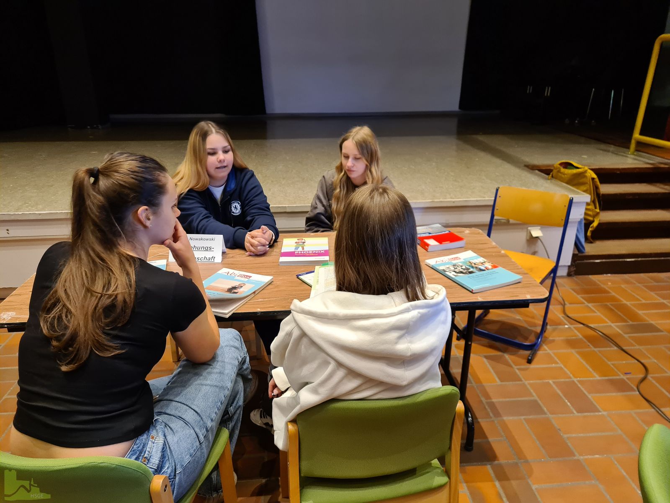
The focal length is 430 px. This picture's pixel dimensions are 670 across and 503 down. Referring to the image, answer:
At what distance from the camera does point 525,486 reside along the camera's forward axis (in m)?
1.74

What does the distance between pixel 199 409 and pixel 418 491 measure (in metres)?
0.64

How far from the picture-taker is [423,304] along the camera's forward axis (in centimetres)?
103

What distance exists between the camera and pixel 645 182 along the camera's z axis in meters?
4.18

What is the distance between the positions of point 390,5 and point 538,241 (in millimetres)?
5309

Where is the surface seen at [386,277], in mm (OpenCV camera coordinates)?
(129, 66, 1094)

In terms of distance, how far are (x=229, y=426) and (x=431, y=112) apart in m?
7.37

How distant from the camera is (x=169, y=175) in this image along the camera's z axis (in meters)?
1.29

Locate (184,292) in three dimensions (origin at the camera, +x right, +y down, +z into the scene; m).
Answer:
(-0.39, 0.11, 1.14)

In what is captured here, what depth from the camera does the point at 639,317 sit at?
2.91 m

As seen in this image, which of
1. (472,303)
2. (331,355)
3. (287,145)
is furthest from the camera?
(287,145)

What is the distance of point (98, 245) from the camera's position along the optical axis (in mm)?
1113

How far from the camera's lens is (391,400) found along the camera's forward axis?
98 centimetres

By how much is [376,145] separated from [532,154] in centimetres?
319

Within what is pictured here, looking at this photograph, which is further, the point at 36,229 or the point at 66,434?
the point at 36,229

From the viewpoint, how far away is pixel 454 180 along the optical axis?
12.3ft

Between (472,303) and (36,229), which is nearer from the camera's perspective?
(472,303)

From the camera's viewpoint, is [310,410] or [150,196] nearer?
[310,410]

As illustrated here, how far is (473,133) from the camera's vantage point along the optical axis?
6129 millimetres

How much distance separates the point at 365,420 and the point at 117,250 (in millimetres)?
756

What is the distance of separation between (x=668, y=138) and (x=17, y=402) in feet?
18.8

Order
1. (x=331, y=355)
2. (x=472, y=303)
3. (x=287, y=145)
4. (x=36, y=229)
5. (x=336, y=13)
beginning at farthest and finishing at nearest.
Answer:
(x=336, y=13)
(x=287, y=145)
(x=36, y=229)
(x=472, y=303)
(x=331, y=355)

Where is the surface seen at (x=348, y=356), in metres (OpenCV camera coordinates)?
(0.03, 0.24, 1.00)
